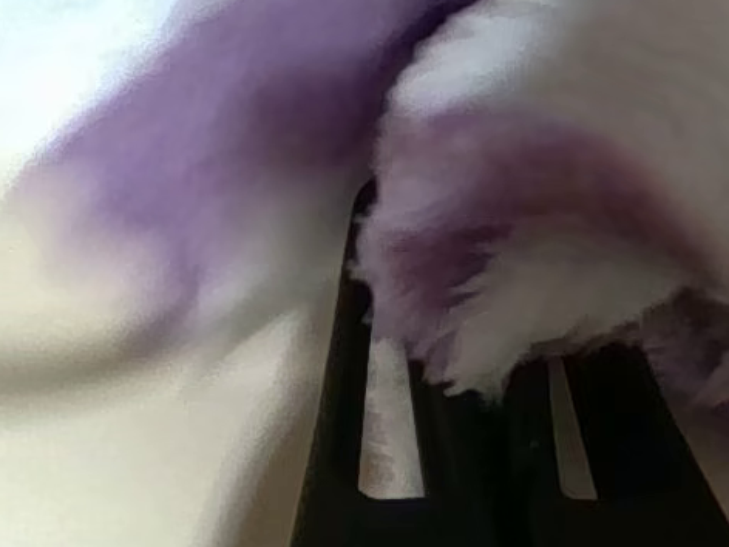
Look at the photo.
sensor-to-point x=84, y=430 distance	165 millimeters
depth to point x=119, y=349	160 millimeters
Distance (point x=27, y=252, point x=84, y=430)	31 millimeters
